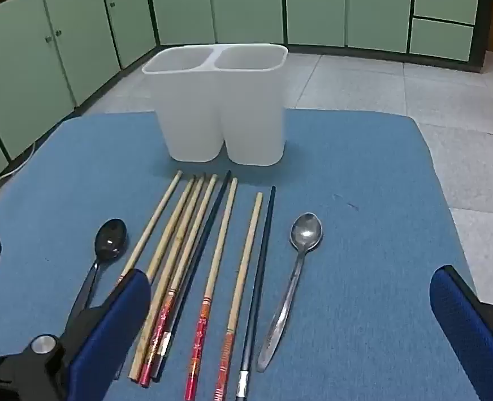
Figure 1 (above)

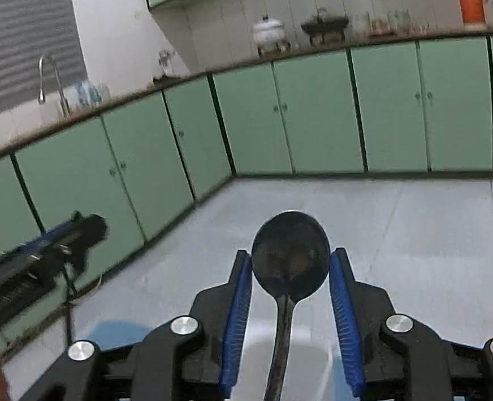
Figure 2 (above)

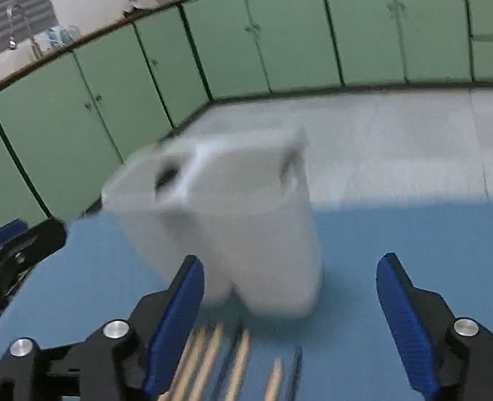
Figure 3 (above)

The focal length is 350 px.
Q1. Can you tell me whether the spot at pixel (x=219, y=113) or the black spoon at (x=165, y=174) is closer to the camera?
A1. The black spoon at (x=165, y=174)

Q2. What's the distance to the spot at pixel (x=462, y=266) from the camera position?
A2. 24.1 cm

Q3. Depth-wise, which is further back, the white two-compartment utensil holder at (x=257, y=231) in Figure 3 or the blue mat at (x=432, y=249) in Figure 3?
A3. The blue mat

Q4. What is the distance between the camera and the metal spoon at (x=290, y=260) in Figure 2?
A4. 11.9 cm

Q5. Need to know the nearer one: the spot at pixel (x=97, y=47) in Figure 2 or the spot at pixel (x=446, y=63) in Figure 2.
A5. The spot at pixel (x=446, y=63) in Figure 2

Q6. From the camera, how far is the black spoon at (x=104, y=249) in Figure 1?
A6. 31.4 cm

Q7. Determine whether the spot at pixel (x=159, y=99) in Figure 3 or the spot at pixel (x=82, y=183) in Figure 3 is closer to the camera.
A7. The spot at pixel (x=82, y=183) in Figure 3

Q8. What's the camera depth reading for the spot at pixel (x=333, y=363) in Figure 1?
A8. 22.6 cm

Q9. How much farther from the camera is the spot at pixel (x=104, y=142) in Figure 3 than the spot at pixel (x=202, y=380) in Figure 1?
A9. 138.7 cm

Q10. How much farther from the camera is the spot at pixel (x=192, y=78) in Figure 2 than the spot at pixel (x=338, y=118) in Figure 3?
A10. 40.0 cm

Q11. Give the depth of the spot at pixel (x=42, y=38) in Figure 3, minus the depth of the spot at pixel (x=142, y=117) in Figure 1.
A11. 116.3 cm

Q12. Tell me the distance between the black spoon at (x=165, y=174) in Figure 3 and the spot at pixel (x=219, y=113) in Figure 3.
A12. 200.3 cm

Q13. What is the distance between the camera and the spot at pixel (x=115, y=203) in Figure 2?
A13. 163.4 cm

